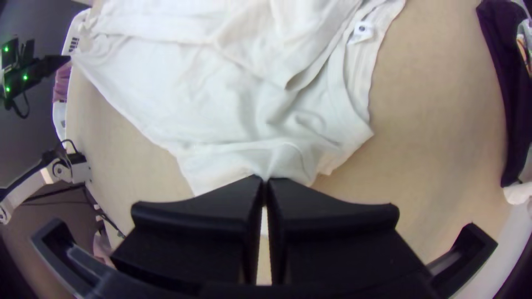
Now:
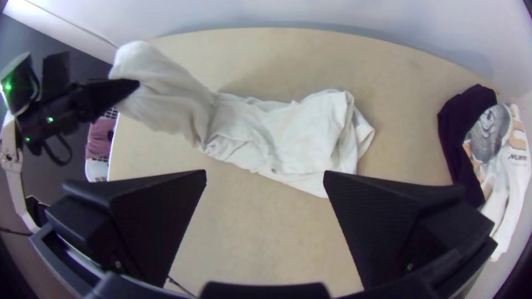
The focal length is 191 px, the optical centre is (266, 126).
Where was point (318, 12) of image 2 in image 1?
out of view
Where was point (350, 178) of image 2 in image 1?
on the gripper
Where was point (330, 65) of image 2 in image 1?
out of view
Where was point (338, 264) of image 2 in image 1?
hidden
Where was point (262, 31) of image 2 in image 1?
out of view
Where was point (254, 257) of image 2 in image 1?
hidden
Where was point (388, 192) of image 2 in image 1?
on the gripper
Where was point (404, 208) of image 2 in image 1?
on the gripper
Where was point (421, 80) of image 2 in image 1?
out of view
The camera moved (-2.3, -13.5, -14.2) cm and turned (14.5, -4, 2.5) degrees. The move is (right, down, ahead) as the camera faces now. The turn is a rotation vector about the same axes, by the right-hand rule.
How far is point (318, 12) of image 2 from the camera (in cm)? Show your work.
Same point in image 1: out of view, so can't triangulate
Depth: about 36.0 cm
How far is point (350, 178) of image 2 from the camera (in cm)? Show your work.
Same point in image 1: it moves with the camera, so can't triangulate
Depth: about 7.9 cm
